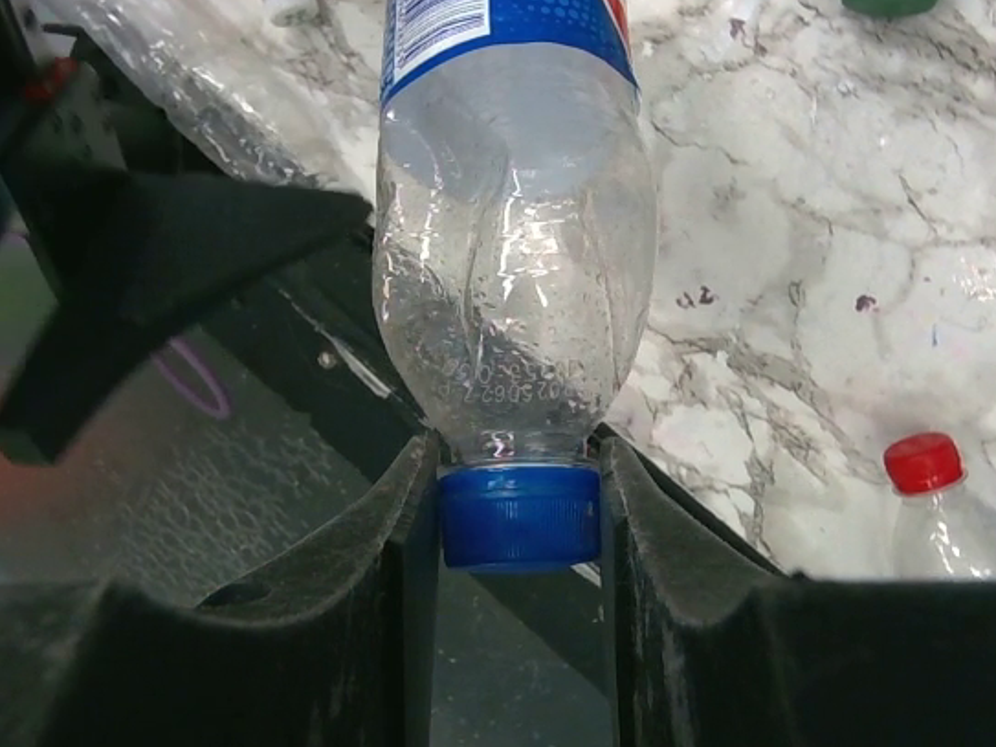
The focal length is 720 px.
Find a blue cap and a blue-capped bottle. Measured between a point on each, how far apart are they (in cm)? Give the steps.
Blue cap: at (527, 516), depth ≈ 12.7 cm
Blue-capped bottle: at (514, 248), depth ≈ 13.1 cm
Offset across the image ≈ 4.8 cm
Depth offset = 13.1 − 12.7 = 0.4 cm
Distance = √(offset across the image² + depth offset²) = √(4.8² + 0.4²) = 4.8 cm
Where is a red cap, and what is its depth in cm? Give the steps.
Location: (923, 465)
Edges: (888, 475), (957, 451)
Apparent size = √((957 − 888)² + (475 − 451)²) = 73 px
Physical size ≈ 3.1 cm
Depth = focal length × physical size ÷ apparent size = 720 × 3.1 ÷ 73 = 30.6 cm
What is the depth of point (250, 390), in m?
0.500
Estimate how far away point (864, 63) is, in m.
0.342
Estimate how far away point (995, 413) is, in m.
0.347
